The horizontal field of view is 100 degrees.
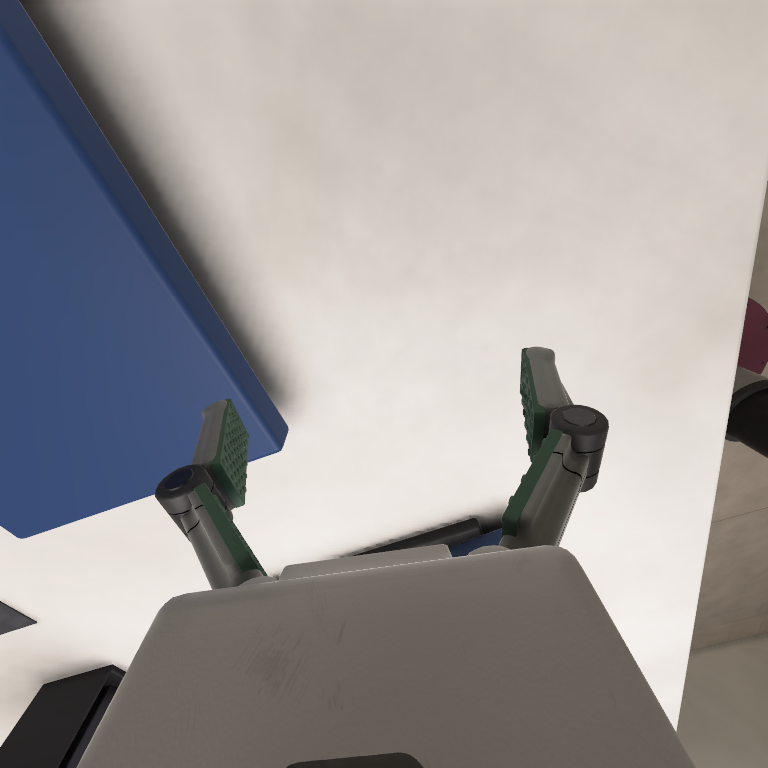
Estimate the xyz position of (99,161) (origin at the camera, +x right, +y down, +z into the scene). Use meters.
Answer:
(-0.174, -0.136, 0.195)

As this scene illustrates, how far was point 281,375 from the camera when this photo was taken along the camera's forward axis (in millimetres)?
336

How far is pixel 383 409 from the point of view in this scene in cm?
36.3

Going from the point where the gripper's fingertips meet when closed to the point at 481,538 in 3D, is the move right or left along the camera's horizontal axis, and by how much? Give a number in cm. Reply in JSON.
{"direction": "right", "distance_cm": 13.6}

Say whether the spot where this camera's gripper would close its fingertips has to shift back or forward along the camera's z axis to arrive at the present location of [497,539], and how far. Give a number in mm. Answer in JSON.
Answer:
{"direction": "forward", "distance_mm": 265}

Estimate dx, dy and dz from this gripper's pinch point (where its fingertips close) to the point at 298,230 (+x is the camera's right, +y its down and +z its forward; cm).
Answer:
(-7.0, -13.6, 11.5)

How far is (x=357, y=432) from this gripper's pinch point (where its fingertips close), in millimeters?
225

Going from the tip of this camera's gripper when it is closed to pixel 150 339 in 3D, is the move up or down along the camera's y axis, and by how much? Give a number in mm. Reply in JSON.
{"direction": "up", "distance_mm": 38}

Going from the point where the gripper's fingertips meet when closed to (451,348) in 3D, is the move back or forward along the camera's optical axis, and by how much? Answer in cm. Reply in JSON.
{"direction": "forward", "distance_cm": 17.4}

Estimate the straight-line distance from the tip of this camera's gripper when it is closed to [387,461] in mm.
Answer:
257

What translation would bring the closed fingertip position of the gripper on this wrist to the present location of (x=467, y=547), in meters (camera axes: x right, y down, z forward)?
(0.116, 0.216, 0.274)

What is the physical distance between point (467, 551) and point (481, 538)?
0.085 feet

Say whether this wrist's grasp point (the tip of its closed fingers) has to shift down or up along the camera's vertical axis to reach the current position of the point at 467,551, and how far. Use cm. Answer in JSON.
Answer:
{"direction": "down", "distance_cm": 21.9}

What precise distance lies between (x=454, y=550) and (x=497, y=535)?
2.42 inches

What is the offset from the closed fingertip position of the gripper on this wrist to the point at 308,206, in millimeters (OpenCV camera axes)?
(-59, -152, 107)

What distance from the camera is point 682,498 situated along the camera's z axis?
463 millimetres

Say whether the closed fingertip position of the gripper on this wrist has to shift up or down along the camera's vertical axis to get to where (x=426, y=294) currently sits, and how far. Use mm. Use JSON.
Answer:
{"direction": "up", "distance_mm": 90}

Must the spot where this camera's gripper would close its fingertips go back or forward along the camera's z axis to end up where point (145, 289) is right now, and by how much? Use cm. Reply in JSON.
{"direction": "forward", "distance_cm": 6.3}

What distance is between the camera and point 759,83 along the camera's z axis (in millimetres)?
245
